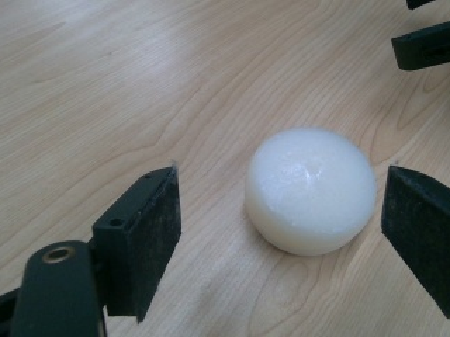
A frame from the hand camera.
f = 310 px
Measure the width of the white ball at (311, 183) from the image. Answer in mm. Tell me briefly.
Around 64 mm across.
Estimate the distance between the camera and the white ball at (311, 183). Answer in mm. Tell me briefly.
Estimated at 143 mm.
